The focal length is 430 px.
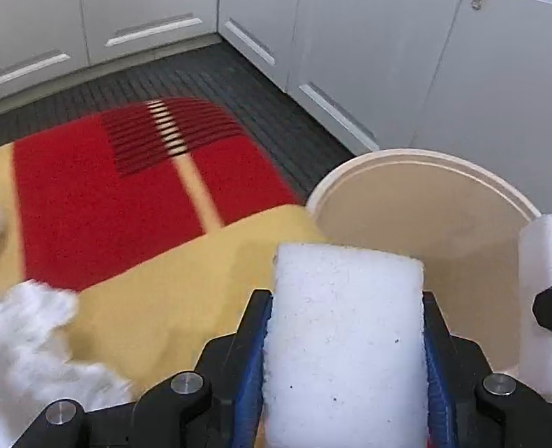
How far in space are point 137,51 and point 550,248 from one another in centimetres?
140.4

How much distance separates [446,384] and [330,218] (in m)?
0.348

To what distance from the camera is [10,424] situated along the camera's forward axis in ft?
0.424

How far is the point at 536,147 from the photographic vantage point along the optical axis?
59.1cm

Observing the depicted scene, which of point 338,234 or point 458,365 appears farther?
point 338,234

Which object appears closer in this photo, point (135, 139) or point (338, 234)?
point (135, 139)

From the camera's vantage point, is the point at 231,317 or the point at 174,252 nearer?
the point at 231,317

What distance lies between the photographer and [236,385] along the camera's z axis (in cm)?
8.2

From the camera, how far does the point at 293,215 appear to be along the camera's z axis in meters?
0.285

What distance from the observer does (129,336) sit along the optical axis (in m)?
0.222

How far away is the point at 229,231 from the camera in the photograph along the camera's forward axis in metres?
0.271

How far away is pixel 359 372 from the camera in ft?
0.306

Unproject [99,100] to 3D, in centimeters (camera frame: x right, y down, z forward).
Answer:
(-55.7, -36.8, 121.6)

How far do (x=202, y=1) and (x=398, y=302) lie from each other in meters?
1.444

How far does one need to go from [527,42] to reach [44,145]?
0.644 metres

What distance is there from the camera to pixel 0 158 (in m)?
0.302

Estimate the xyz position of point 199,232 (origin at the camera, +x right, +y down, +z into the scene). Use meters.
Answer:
(-0.049, 0.006, 0.269)

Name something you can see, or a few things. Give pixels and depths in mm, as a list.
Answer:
- smaller foam block [345,361]: 95 mm
